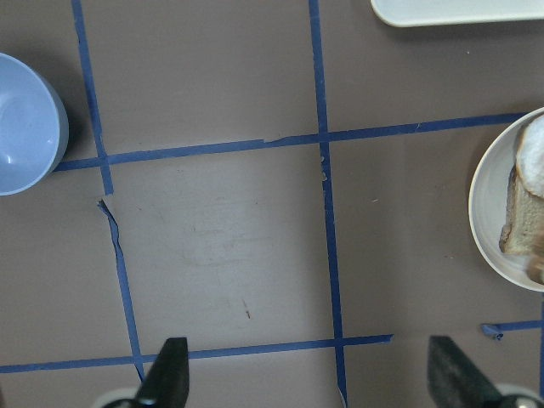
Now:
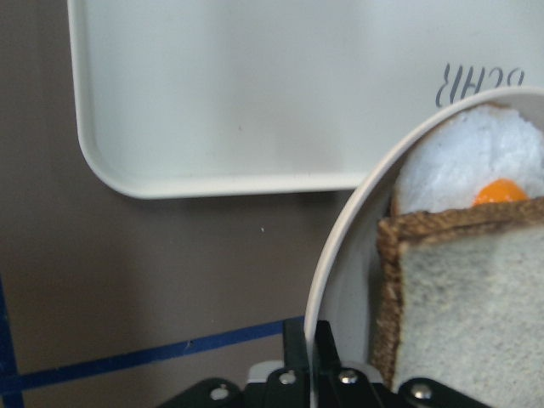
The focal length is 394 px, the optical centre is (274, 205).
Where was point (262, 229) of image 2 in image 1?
[468, 52]
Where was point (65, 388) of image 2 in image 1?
[349, 144]
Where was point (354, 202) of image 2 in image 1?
out of view
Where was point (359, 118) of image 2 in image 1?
out of view
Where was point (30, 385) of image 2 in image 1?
[333, 139]
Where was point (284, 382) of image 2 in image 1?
on the gripper
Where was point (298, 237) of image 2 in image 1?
[493, 57]
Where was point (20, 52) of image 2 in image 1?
out of view
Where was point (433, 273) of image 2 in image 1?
out of view
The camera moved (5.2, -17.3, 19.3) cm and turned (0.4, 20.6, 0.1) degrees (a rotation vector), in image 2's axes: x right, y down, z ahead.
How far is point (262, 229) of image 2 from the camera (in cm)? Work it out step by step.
In image 1: (468, 52)
Lens distortion: small
Corrected for the turn = (468, 52) rotated by (-0.4, -20.6, -0.1) degrees = (312, 70)
Disparity in y = 70 − 229 = -159 px
Pixels from centre = 70 − 205 = -135 px
Depth = (focal length × move down − pixels from centre × move ahead) ÷ disparity = (394 × (-17.3) − (-135) × 19.3) ÷ (-159) = (-6816.2 − (-2605.5)) ÷ (-159) = -4210.7 ÷ (-159) = 26.5 cm
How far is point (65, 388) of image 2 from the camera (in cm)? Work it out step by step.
In image 1: (349, 144)
Lens distortion: small
Corrected for the turn = (349, 144) rotated by (-0.4, -20.6, -0.1) degrees = (206, 147)
Disparity in y = 147 − 388 = -241 px
Pixels from centre = 147 − 205 = -58 px
Depth = (focal length × move down − pixels from centre × move ahead) ÷ disparity = (394 × (-17.3) − (-58) × 19.3) ÷ (-241) = (-6816.2 − (-1119.4)) ÷ (-241) = -5696.8 ÷ (-241) = 23.6 cm
